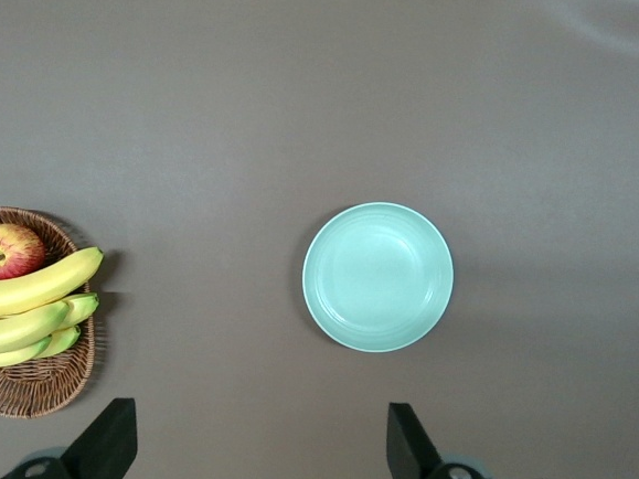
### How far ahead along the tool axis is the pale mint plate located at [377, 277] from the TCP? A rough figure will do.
Roughly 42cm.

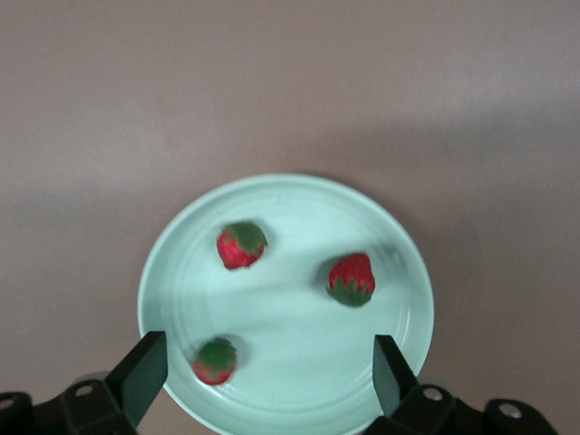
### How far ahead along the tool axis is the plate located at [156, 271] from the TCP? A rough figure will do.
Roughly 8cm.

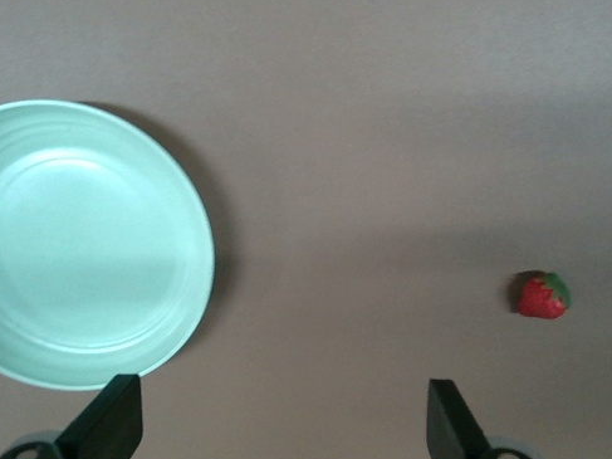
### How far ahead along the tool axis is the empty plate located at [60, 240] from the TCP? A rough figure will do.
Roughly 18cm.

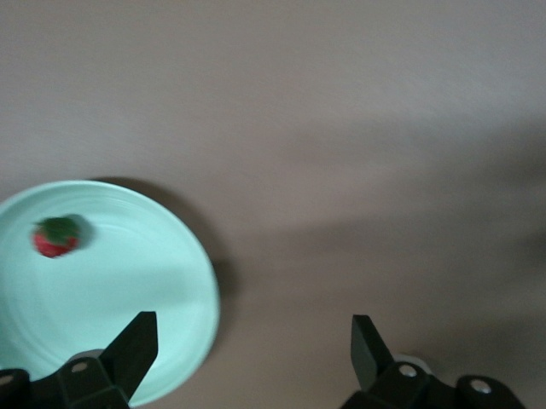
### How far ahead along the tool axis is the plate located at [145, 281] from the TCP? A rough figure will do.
Roughly 12cm.

